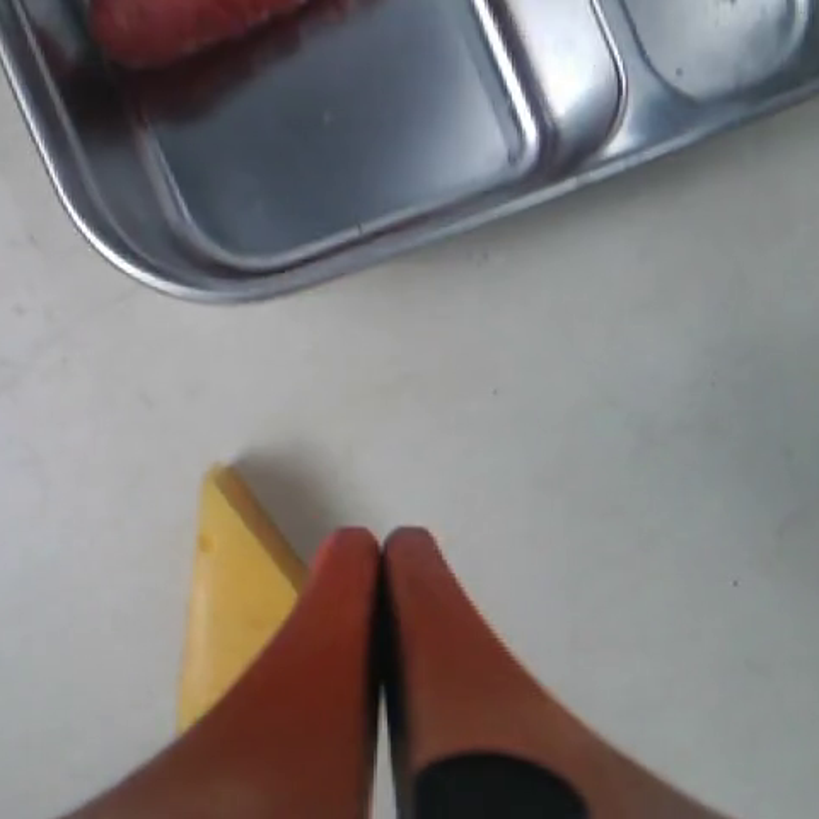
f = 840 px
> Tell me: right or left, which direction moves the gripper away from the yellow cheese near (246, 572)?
Right.
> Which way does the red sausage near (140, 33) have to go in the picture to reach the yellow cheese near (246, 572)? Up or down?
Down.
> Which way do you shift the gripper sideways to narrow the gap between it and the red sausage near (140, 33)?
Left.
